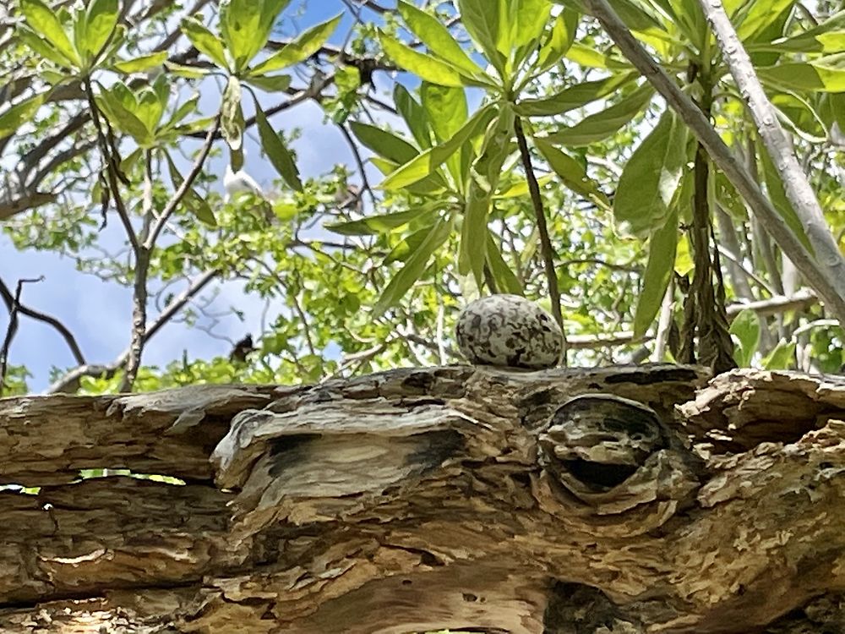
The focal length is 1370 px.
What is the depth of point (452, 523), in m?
0.762
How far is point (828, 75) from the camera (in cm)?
88.1
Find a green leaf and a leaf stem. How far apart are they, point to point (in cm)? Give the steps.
Green leaf: pixel (483, 194), depth ≈ 96.6 cm
Leaf stem: pixel (542, 232), depth ≈ 95.9 cm
Difference in the image plane ≈ 5.0 cm
Depth difference = 96.6 − 95.9 = 0.7 cm
Distance = √(difference in the image plane² + depth difference²) = √(5.0² + 0.7²) = 5.0 cm
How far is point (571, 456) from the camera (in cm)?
72.6
